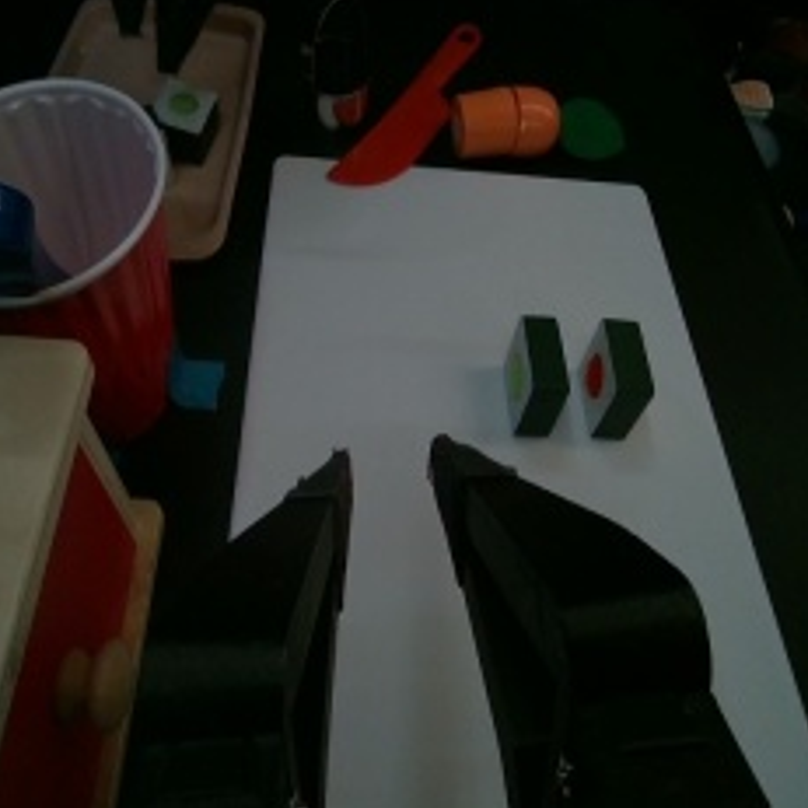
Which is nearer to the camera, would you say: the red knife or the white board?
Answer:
The white board
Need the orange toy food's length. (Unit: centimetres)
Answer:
About 7.4cm
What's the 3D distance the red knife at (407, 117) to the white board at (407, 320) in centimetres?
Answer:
About 13.6cm
